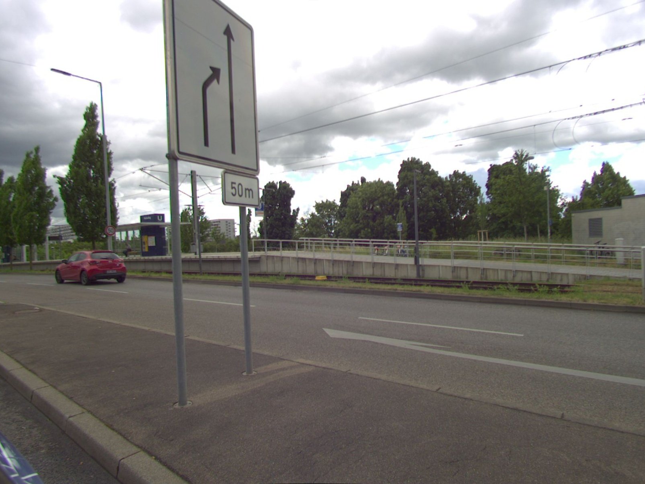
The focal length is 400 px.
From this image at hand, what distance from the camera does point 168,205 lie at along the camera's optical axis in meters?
3.35

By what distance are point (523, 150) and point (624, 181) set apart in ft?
57.2

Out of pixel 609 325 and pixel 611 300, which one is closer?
pixel 609 325

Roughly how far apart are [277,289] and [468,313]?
6.97 meters

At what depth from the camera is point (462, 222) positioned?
153 ft

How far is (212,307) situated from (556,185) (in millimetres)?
33828

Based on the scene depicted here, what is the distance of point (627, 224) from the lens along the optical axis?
2607 centimetres

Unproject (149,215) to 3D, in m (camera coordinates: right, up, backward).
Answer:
(-14.90, 2.19, -34.36)

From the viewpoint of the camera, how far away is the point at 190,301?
1131 centimetres

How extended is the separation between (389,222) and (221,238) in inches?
862

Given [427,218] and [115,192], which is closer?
[115,192]

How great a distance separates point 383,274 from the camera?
62.8 ft

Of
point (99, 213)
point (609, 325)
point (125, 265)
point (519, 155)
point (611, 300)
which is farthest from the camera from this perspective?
point (519, 155)

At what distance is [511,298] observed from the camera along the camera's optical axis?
9524 millimetres

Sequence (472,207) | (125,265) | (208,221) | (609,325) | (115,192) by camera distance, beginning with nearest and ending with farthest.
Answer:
(609,325), (125,265), (115,192), (472,207), (208,221)

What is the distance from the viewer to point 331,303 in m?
10.2

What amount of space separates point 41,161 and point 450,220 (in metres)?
39.1

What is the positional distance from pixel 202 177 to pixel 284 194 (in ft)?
85.1

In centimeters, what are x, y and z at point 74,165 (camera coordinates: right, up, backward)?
(-1585, 475, -2541)

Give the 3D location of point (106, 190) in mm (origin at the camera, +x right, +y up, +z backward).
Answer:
(-12864, 2992, -23720)

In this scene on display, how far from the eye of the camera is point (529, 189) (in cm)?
2964

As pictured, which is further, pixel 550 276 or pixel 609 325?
pixel 550 276

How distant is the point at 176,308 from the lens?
998 centimetres
